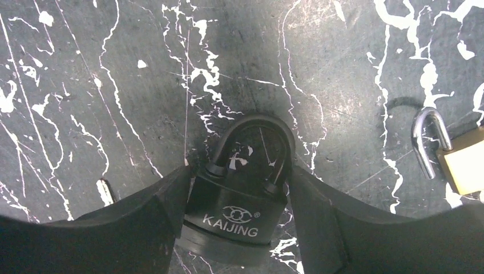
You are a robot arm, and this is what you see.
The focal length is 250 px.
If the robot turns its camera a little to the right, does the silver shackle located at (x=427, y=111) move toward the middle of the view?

yes

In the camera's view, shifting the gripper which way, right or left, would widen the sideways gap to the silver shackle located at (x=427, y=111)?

left

